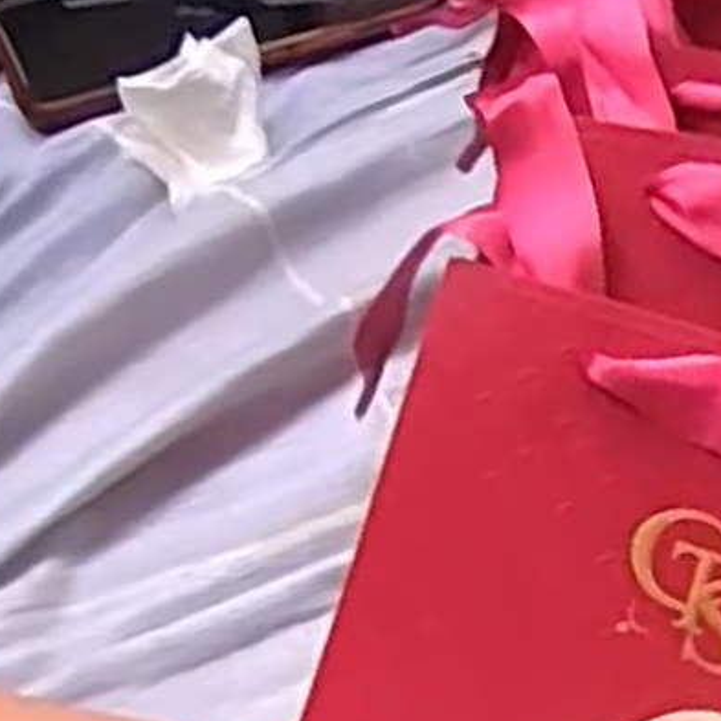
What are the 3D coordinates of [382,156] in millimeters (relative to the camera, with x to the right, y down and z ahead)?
(7, -68, 463)

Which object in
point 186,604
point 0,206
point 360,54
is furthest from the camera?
point 360,54

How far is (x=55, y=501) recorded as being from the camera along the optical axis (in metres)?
0.367

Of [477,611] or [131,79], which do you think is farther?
[131,79]

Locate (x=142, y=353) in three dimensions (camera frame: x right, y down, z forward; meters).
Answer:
(-0.064, -0.002, 0.414)

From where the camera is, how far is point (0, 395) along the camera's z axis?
39.3 cm

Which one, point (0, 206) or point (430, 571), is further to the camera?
point (0, 206)

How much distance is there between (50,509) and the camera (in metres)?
0.366

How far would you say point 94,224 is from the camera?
0.449m

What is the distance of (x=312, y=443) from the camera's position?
389 mm

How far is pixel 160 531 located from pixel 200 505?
1.3 centimetres

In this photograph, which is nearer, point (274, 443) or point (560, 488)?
point (560, 488)

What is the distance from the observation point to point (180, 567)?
0.365 m

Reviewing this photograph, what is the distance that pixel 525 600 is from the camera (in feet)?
0.999

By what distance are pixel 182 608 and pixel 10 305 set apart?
4.71 inches

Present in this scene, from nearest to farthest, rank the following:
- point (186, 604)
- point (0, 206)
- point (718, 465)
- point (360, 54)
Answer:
point (718, 465) < point (186, 604) < point (0, 206) < point (360, 54)

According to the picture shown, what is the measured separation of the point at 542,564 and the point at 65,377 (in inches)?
6.35

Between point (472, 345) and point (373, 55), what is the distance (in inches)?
9.14

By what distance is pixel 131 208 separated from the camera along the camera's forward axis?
45.9 centimetres

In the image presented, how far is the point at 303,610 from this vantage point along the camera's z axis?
1.163 feet

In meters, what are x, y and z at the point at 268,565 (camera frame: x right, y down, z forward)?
(-0.023, 0.052, 0.363)

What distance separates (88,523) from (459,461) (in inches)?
4.40

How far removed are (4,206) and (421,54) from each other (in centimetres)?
16.4
